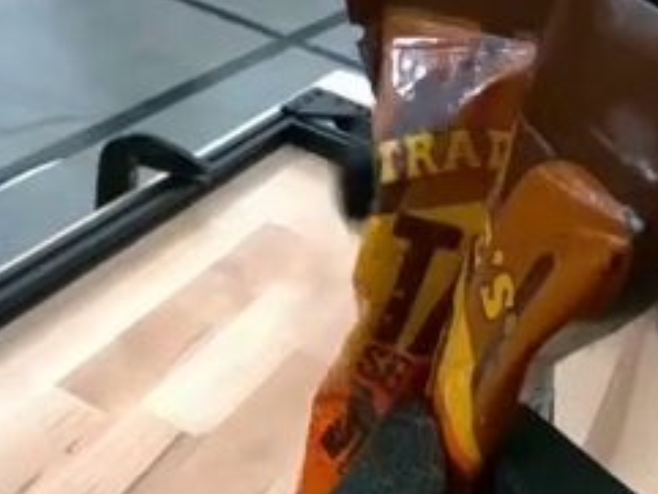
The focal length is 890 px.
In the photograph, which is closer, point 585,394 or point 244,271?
point 585,394

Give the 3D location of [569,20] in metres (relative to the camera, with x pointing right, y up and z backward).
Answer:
(0.026, 0.024, -0.094)

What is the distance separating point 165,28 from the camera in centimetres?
324.3

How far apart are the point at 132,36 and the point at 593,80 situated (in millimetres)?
3196

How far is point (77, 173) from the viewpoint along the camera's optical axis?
231.9 cm

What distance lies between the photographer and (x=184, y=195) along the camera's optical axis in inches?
25.11

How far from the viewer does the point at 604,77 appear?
0.089m

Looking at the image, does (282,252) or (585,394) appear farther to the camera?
(282,252)

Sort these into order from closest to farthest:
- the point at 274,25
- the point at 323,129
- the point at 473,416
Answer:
the point at 473,416 → the point at 323,129 → the point at 274,25

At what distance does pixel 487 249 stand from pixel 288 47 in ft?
10.699

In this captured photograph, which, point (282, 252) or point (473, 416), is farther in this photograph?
point (282, 252)

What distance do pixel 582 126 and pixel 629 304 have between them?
0.064 ft

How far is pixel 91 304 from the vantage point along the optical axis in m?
0.537

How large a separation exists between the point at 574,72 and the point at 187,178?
0.566m

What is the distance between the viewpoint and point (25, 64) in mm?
2796

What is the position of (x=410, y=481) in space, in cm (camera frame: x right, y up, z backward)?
(0.7, -2.1, -7.9)

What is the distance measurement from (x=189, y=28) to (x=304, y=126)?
2.675 metres

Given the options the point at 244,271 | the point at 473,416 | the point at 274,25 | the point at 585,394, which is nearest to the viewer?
the point at 473,416

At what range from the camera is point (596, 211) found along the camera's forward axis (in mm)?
86

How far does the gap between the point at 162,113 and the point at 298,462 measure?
2.337 meters

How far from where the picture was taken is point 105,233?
0.581m

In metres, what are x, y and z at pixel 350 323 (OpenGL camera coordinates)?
(0.015, -0.049, -0.565)

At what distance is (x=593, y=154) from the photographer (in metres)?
0.090
